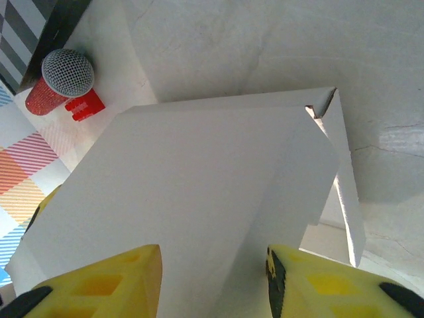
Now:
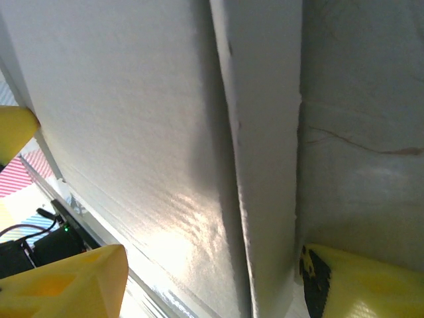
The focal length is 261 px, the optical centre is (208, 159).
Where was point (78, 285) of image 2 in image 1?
on the gripper
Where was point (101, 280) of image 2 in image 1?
on the gripper
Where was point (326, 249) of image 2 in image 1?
on the gripper
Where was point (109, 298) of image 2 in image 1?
on the gripper
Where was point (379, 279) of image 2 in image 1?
on the gripper
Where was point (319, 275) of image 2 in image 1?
on the gripper
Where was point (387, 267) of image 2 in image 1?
on the gripper
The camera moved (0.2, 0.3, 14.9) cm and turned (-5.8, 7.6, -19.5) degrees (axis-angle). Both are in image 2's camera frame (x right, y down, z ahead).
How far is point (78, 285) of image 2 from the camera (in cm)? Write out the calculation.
Match in image 1: it moves with the camera, so can't triangulate
Depth by eye: about 6.4 cm
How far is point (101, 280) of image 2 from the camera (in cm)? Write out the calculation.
Match in image 1: it moves with the camera, so can't triangulate
Depth by eye: about 7.4 cm
